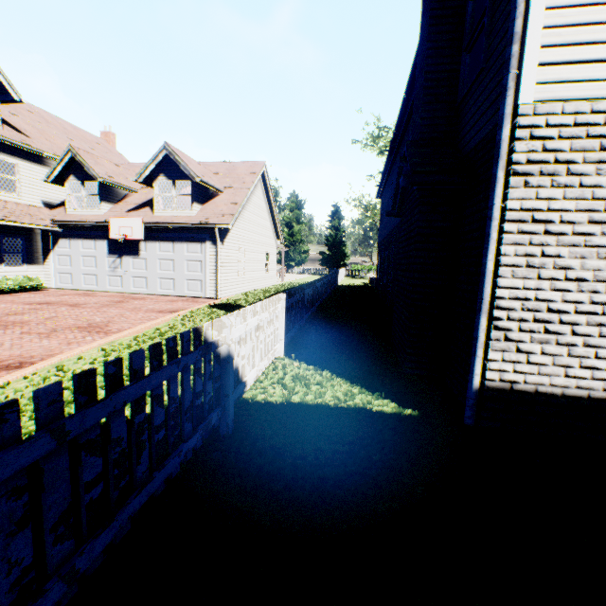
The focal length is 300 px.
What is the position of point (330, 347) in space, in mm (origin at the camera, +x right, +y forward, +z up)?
(640, 6938, -1008)

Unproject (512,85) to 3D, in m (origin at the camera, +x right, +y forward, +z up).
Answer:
(2.15, 3.10, 2.23)

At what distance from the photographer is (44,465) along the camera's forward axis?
147 centimetres

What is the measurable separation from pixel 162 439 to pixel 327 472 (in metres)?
1.52

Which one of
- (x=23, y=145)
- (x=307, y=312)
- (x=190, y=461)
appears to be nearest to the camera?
(x=190, y=461)

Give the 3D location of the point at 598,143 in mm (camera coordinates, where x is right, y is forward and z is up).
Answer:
(2928, 2998, 1579)

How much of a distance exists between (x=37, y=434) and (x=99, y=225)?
16552mm

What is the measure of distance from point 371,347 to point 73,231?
16.6 metres

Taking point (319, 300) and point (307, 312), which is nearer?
point (307, 312)

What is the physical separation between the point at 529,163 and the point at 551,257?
100 cm

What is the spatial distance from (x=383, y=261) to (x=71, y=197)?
16.9 m

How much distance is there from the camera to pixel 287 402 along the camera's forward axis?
172 inches

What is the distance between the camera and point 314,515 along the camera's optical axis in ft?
7.83

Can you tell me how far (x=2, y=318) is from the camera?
9203 mm

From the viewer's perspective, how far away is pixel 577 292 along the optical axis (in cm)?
319

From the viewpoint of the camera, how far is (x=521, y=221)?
10.5 feet

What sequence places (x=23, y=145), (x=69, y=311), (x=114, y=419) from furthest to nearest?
(x=23, y=145) → (x=69, y=311) → (x=114, y=419)

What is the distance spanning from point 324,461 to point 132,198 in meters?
17.9

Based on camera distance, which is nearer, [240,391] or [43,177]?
[240,391]

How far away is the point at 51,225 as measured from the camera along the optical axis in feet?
49.5

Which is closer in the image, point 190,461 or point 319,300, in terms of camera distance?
point 190,461

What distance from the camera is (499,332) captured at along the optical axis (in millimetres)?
3365

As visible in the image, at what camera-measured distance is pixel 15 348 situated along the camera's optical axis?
6.66 m
